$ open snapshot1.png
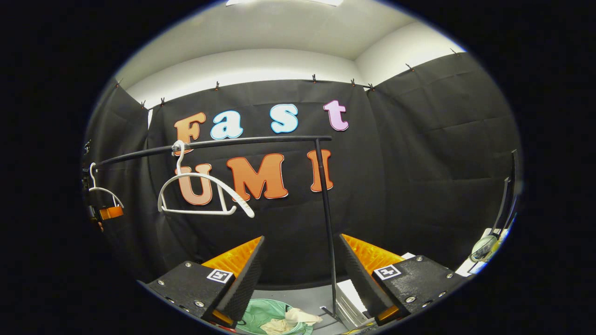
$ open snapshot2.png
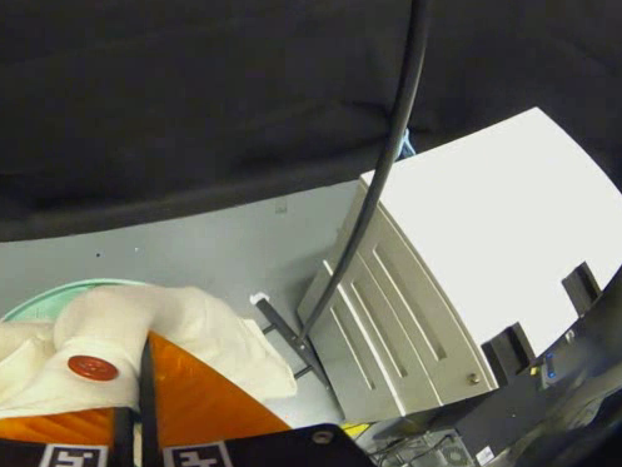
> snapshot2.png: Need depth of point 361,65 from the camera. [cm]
The depth is 105.5 centimeters.
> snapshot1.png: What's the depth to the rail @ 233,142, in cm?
I'd say 38.5 centimeters.
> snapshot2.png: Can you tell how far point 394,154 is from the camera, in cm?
46.4 centimeters from the camera.
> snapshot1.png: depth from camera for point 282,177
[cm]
Close to 103.2 centimeters.
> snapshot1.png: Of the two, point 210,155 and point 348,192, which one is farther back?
Point 348,192 is deeper.
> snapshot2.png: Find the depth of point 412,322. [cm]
Maybe 58.6 centimeters.
